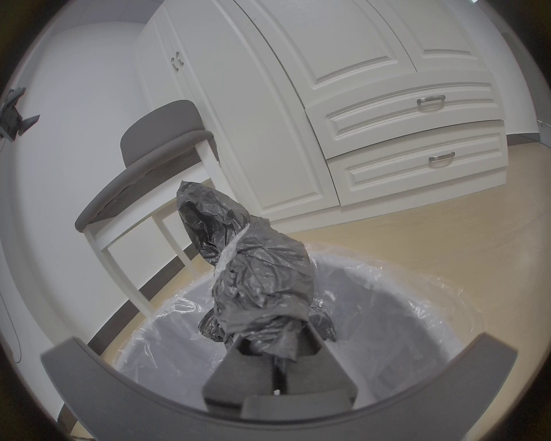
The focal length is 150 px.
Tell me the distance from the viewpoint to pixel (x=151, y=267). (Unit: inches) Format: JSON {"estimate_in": 28.7}
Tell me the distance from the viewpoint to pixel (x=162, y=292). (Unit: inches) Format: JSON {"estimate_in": 27.3}
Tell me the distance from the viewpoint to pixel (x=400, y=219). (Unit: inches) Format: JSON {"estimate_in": 16.7}
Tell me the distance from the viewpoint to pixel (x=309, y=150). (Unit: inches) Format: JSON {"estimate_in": 18.8}
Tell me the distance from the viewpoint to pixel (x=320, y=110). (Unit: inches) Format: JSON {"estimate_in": 15.3}
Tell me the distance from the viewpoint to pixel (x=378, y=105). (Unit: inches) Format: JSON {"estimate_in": 12.3}
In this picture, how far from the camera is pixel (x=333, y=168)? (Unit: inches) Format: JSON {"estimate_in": 18.8}
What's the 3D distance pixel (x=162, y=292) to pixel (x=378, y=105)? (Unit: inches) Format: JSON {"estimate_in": 50.7}
